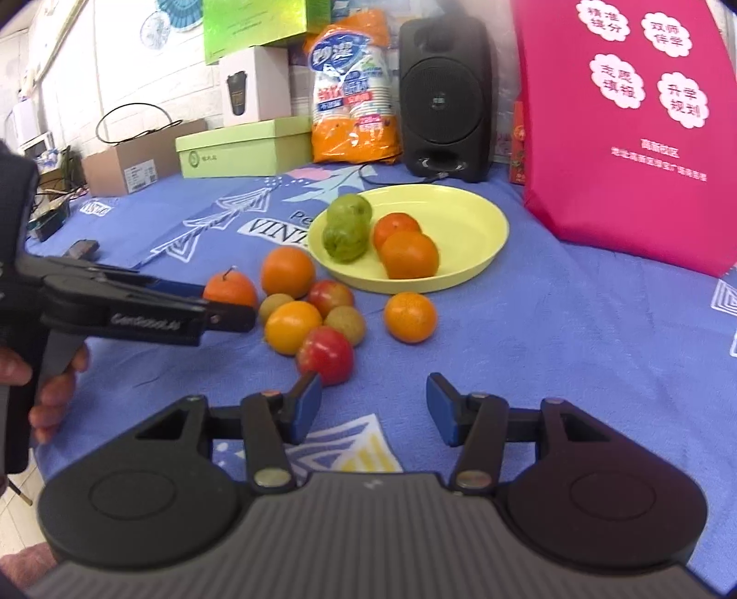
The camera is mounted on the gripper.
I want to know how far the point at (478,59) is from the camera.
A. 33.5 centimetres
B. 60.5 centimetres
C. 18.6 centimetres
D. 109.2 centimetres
A. 33.5 centimetres
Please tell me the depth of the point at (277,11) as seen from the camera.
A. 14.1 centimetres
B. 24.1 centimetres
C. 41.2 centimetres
C. 41.2 centimetres
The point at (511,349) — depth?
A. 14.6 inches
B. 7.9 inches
B. 7.9 inches
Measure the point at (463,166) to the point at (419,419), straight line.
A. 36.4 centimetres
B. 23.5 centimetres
A. 36.4 centimetres
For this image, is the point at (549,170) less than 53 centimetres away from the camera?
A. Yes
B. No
A. Yes
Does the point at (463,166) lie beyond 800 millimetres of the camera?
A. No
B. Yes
A. No
